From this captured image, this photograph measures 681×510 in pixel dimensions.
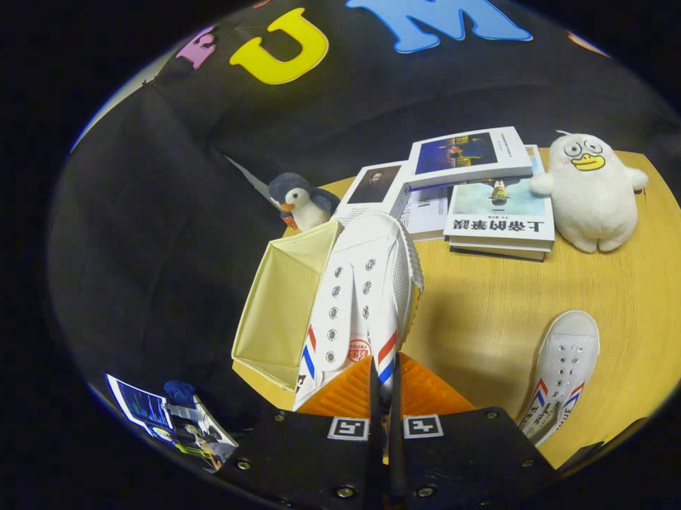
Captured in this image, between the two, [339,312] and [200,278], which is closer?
[339,312]

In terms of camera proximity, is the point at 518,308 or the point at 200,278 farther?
the point at 200,278

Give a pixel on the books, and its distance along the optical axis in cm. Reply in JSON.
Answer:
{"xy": [478, 191], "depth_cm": 32.9}

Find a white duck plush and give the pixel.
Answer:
(591, 195)

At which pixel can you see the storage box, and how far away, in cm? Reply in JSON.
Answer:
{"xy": [283, 304], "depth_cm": 46.4}

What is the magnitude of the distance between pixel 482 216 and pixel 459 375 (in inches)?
11.14

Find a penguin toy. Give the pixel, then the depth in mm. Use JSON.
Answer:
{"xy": [301, 202], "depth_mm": 546}

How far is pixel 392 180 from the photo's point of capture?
50.3 cm

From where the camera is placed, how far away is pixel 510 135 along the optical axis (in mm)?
311

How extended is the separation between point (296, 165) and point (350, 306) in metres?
0.935

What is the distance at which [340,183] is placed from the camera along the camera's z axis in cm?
82.4

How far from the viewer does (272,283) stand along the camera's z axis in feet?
1.492

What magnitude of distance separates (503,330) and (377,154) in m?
0.692

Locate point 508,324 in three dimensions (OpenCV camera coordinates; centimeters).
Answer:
(23.8, 11.7, 25.7)

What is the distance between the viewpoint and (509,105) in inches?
12.66

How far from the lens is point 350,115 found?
0.595 m

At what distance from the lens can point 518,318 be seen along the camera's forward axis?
251mm

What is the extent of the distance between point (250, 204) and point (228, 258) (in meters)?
0.341

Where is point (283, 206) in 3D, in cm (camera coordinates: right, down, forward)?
(-14.1, -13.3, 54.3)

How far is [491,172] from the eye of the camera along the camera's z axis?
0.307 m

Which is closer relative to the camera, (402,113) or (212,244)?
(402,113)
